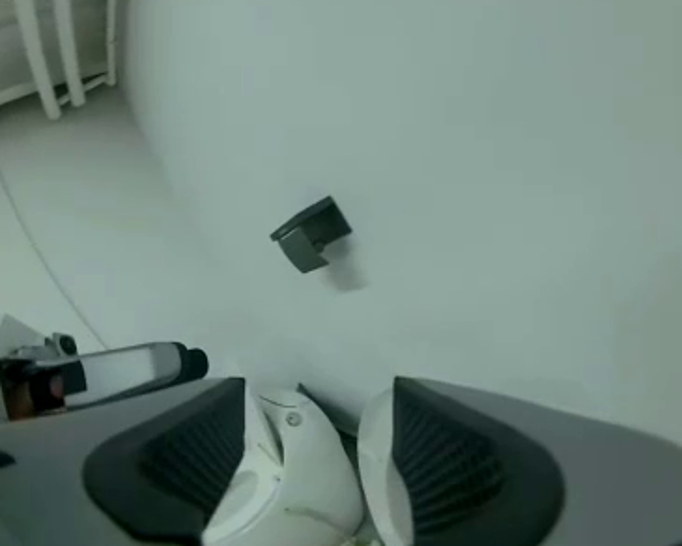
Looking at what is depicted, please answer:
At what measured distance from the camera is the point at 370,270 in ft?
2.16

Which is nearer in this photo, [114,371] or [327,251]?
[114,371]

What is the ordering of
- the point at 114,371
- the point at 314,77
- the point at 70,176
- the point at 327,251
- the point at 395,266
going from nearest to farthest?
the point at 114,371 < the point at 314,77 < the point at 395,266 < the point at 327,251 < the point at 70,176

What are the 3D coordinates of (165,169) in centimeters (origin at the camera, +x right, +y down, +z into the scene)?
(-95.1, -55.3, 129.1)

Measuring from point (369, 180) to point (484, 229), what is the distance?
23.1 centimetres

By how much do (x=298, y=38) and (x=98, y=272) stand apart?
4.735ft

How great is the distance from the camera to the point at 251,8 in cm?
44.3

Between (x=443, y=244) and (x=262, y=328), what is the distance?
113.6cm

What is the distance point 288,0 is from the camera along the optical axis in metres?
0.39

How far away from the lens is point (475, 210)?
42.7cm

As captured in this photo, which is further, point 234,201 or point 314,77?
point 234,201

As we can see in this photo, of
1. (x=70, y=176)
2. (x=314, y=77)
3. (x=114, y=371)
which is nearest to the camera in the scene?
(x=114, y=371)

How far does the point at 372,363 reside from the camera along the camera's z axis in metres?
0.87

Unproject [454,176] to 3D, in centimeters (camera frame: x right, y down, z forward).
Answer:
(18.3, -14.9, 41.9)

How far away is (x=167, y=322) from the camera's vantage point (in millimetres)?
1317

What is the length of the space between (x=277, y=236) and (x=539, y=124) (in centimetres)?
56.2

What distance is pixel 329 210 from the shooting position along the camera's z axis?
625mm

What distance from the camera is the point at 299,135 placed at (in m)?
0.58

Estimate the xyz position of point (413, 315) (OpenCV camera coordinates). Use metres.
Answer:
(0.166, 0.097, 0.642)

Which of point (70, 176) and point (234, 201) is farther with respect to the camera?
point (70, 176)

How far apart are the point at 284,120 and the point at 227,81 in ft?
0.84

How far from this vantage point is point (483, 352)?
0.56m

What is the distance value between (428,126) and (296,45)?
0.31 meters
